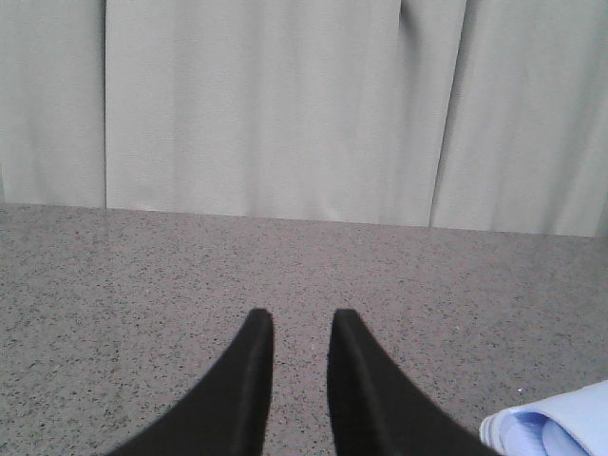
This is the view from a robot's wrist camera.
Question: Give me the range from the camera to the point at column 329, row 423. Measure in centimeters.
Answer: around 31.4 cm

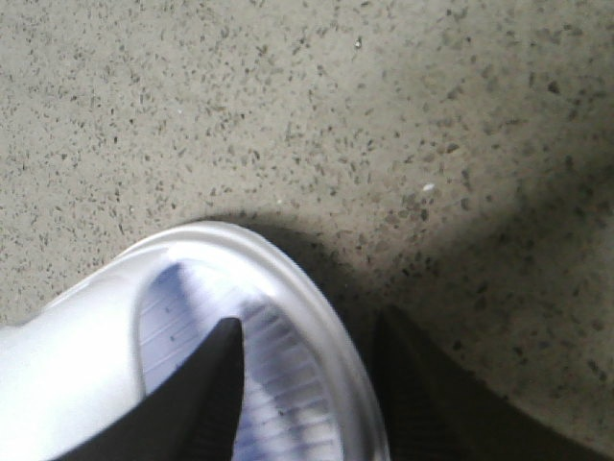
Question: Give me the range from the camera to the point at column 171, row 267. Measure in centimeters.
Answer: around 13.1 cm

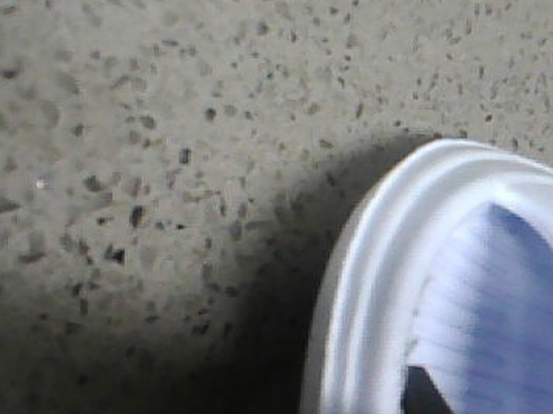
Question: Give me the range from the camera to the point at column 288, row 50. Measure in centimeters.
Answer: around 13.0 cm

